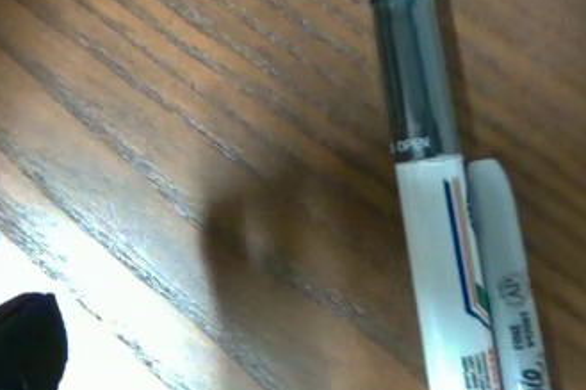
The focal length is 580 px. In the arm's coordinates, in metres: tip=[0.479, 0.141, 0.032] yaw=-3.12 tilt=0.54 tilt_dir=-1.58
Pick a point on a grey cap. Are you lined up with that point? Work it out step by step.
Grey cap: pixel (412, 54)
Spot straight below the gripper: (323, 289)
Offset right in the picture: about 0.019 m
Offset up in the picture: about 0.053 m
Picture right, in the arm's axes = (cos(yaw), sin(yaw)) = (cos(-3.12), sin(-3.12)) = (-1.000, -0.022)
Picture up, in the arm's axes = (-sin(yaw), cos(yaw)) = (0.022, -1.000)
Move = offset right * picture right + offset up * picture up = 0.019 * (-1.000, -0.022) + 0.053 * (0.022, -1.000) = (-0.018, -0.053) m
Goal = tip + move = (0.479, 0.141) + (-0.018, -0.053) = (0.461, 0.088) m
Distance to move = sqrt((-0.018)^2 + (-0.053)^2) = 0.056 m
Lined up (within 0.02 m)? 0.056 >= 0.02, so no
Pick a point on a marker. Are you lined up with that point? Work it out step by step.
Marker: pixel (451, 296)
Spot straight below the gripper: (323, 289)
Offset right in the picture: about 0.027 m
Offset up in the picture: about 0.000 m
Picture right, in the arm's axes = (cos(yaw), sin(yaw)) = (cos(-3.12), sin(-3.12)) = (-1.000, -0.022)
Picture up, in the arm's axes = (-sin(yaw), cos(yaw)) = (0.022, -1.000)
Move = offset right * picture right + offset up * picture up = 0.027 * (-1.000, -0.022) + 0.000 * (0.022, -1.000) = (-0.027, -0.001) m
Goal = tip + move = (0.479, 0.141) + (-0.027, -0.001) = (0.452, 0.140) m
Distance to move = sqrt((-0.027)^2 + (-0.001)^2) = 0.027 m
Lined up (within 0.02 m)? 0.027 >= 0.02, so no
